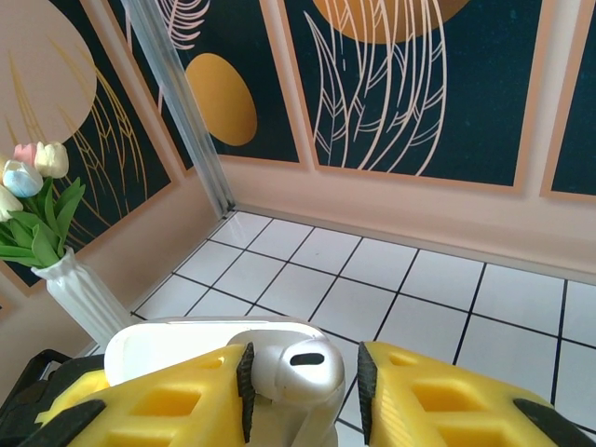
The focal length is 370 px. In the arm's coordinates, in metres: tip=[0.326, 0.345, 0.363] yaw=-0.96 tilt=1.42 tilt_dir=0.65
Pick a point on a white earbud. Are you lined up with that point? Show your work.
White earbud: pixel (293, 368)
Spot straight below the gripper: (305, 363)
Offset right in the picture ≈ -0.001 m
Offset up in the picture ≈ -0.004 m
Picture right, in the arm's axes = (cos(yaw), sin(yaw)) = (cos(-0.96), sin(-0.96)) = (0.574, -0.819)
Picture up, in the arm's axes = (-sin(yaw), cos(yaw)) = (0.819, 0.574)
Move = offset right · picture right + offset up · picture up = -0.001 · (0.574, -0.819) + (-0.004) · (0.819, 0.574) = (-0.004, -0.001) m
Target = tip + move = (0.326, 0.345) + (-0.004, -0.001) = (0.322, 0.344) m
Distance to move = √((-0.004)² + (-0.001)²) = 0.004 m
Lined up (within 0.02 m)? 0.004 < 0.02, so yes
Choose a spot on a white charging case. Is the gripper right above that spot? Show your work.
White charging case: pixel (186, 340)
Spot straight below the gripper: (305, 363)
Offset right in the picture ≈ -0.030 m
Offset up in the picture ≈ 0.005 m
Picture right, in the arm's axes = (cos(yaw), sin(yaw)) = (cos(-0.96), sin(-0.96)) = (0.574, -0.819)
Picture up, in the arm's axes = (-sin(yaw), cos(yaw)) = (0.819, 0.574)
Move = offset right · picture right + offset up · picture up = -0.030 · (0.574, -0.819) + 0.005 · (0.819, 0.574) = (-0.013, 0.027) m
Target = tip + move = (0.326, 0.345) + (-0.013, 0.027) = (0.313, 0.372) m
Distance to move = √((-0.013)² + 0.027²) = 0.030 m
Lined up (within 0.02 m)? 0.030 ≥ 0.02, so no
